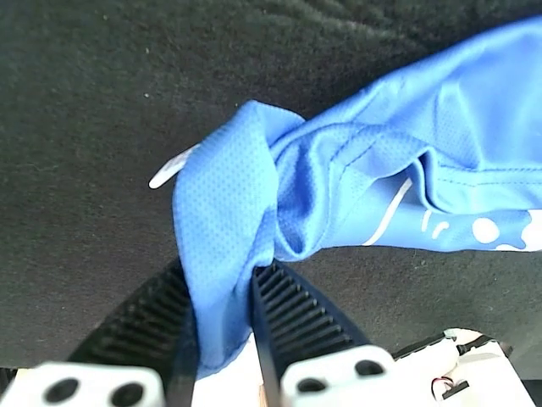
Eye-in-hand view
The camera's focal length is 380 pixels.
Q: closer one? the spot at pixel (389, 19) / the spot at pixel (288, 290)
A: the spot at pixel (288, 290)
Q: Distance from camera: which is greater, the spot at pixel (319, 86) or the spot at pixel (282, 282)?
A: the spot at pixel (319, 86)
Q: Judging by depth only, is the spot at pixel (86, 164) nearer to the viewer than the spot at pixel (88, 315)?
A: yes
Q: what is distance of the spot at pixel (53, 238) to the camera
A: 21.1 centimetres
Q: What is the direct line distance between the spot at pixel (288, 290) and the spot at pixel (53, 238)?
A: 16.2 centimetres
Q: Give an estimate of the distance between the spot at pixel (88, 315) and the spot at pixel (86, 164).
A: 11.7 centimetres
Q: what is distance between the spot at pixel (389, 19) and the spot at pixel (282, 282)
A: 10.7 centimetres
